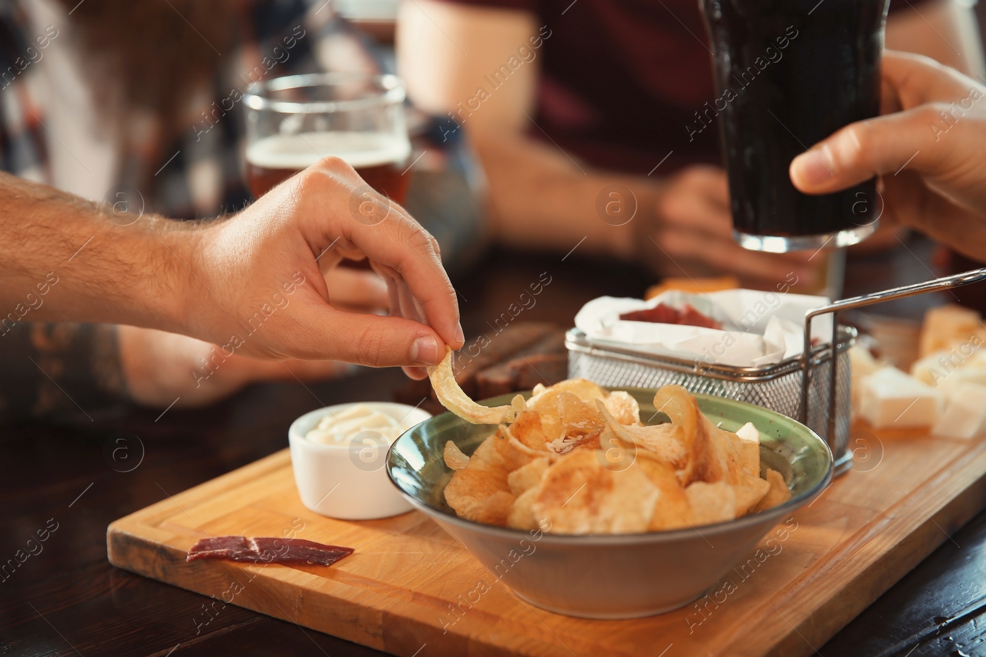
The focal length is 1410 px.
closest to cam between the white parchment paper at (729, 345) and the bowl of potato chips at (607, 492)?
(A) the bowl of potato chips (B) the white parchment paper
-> A
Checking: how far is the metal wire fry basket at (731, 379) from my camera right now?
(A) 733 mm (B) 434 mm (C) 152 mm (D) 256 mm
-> A
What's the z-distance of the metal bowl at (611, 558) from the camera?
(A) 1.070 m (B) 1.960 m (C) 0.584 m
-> C
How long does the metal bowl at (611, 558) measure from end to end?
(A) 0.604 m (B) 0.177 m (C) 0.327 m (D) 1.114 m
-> B
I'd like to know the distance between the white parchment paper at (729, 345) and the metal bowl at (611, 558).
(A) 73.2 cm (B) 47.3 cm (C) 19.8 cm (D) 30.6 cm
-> C
